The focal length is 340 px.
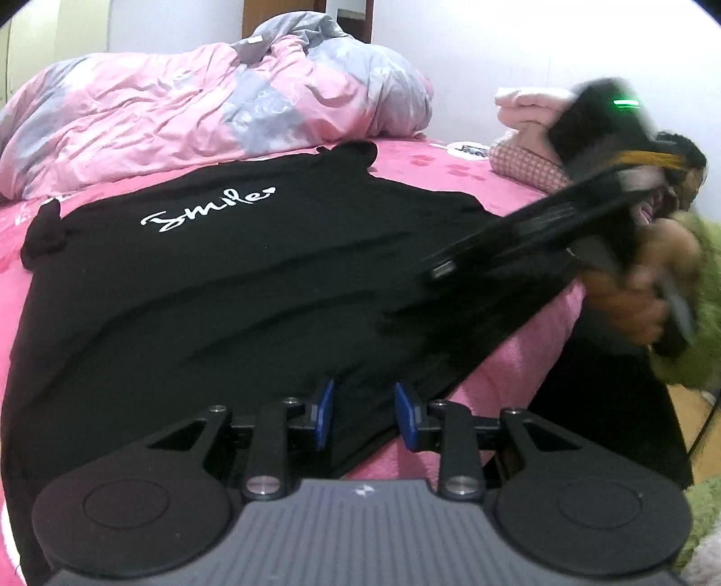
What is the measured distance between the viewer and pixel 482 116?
4.379 ft

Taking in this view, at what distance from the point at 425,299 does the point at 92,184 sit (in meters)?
0.696

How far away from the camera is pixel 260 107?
22.10 inches

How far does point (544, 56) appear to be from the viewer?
96.5cm

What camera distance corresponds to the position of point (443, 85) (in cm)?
141.0

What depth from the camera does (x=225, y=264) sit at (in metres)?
0.236

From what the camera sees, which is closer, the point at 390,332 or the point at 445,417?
the point at 445,417

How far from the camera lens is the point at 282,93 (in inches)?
22.46

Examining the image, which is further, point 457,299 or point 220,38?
point 220,38

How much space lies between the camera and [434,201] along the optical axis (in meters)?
0.360

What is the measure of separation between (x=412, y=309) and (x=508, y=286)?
0.275 feet

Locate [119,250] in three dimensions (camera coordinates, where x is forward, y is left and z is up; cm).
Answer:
(25.5, 23.7, 5.2)

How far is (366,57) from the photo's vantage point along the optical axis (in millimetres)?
660

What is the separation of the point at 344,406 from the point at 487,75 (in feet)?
5.440

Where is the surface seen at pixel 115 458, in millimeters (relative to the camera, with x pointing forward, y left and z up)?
(55, 57, -36)

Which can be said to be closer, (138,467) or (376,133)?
(138,467)

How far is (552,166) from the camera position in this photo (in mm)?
466

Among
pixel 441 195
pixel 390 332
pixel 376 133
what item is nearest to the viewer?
pixel 390 332

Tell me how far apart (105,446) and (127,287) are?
0.467 feet

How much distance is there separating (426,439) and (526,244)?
0.097 m

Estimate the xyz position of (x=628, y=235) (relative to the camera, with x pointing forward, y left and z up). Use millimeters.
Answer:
(129, -137, 36)

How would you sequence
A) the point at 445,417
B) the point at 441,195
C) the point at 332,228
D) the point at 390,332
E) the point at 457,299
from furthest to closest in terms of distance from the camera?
the point at 441,195, the point at 332,228, the point at 457,299, the point at 390,332, the point at 445,417

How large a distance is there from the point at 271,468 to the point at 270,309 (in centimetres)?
13.8
